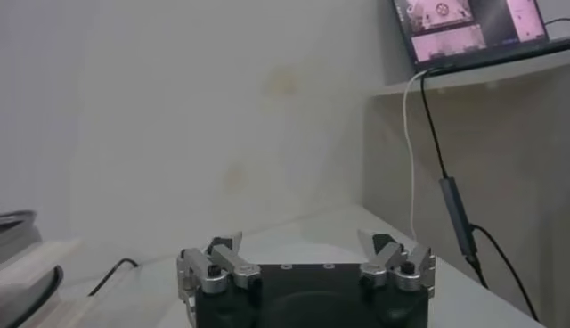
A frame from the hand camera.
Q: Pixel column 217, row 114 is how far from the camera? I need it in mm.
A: Pixel column 217, row 114 sits about 647 mm away.
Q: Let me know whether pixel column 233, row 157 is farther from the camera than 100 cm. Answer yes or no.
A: No.
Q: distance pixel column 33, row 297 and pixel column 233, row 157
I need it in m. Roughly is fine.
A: Straight line: 0.44 m.
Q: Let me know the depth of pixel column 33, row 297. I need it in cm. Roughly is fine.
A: Maybe 27 cm.
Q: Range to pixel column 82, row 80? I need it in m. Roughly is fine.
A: It's 0.59 m away.
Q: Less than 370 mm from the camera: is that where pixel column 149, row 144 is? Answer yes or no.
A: No.
